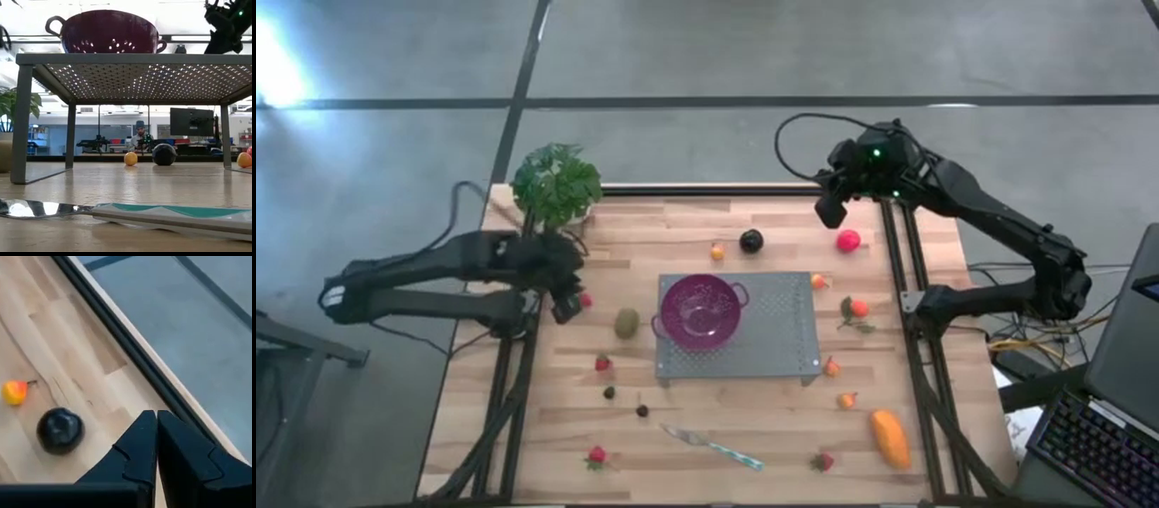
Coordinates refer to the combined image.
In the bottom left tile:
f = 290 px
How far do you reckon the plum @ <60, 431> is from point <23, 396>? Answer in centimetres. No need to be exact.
approx 8 centimetres
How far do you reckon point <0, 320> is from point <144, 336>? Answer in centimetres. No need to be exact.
approx 115 centimetres
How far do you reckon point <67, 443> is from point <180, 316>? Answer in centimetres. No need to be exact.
approx 145 centimetres
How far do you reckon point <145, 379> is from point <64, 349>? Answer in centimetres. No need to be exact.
approx 13 centimetres
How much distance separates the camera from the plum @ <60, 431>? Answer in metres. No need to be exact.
0.34 metres.
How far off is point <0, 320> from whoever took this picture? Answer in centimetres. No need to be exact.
That's 47 centimetres.
